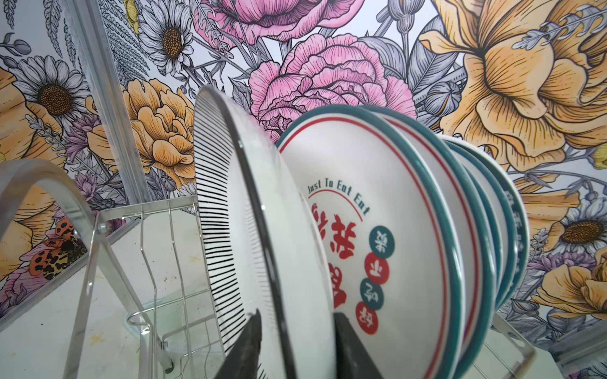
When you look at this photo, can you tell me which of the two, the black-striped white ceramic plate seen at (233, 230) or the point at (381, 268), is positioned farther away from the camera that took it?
The black-striped white ceramic plate seen at (233, 230)
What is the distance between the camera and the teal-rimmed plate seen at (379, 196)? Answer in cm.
Around 13.1 cm
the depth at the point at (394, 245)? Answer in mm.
Around 124 mm
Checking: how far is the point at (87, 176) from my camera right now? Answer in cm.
Around 50.8 cm
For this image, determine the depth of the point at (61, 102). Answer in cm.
Around 43.0 cm
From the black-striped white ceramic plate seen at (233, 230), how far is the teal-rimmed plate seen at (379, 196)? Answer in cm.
Around 14.2 cm
